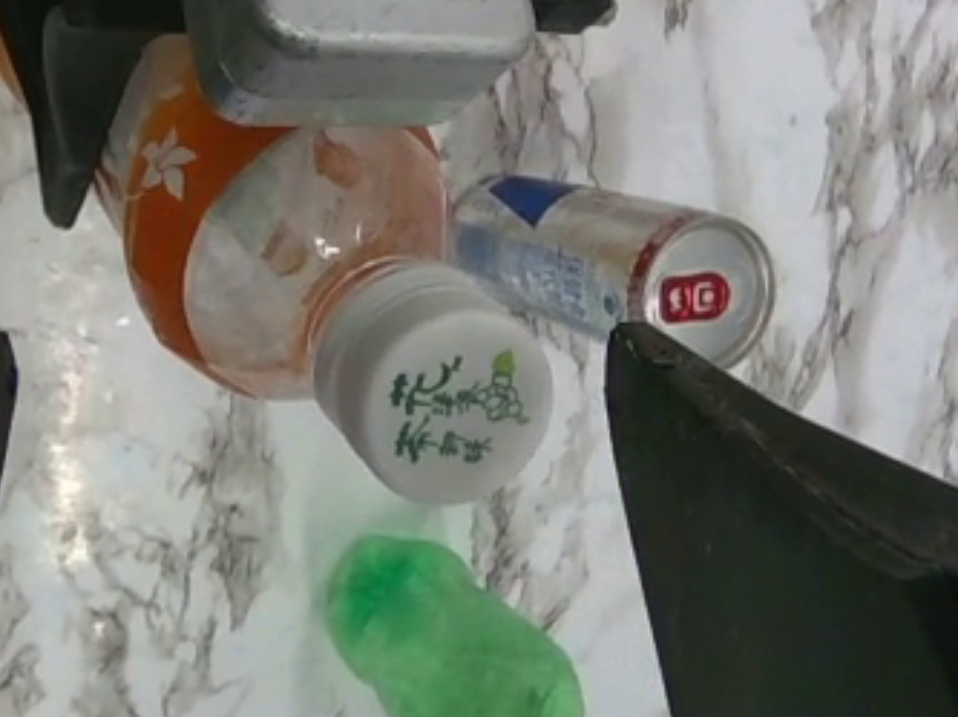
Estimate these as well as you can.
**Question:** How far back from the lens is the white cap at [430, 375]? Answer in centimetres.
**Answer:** 15.6 cm

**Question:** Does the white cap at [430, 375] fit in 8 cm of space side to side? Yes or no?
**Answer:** yes

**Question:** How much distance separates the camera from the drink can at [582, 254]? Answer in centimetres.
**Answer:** 37.3 cm

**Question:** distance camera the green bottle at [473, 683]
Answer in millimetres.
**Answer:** 374 mm

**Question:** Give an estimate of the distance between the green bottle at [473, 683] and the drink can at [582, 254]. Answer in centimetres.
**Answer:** 14.7 cm

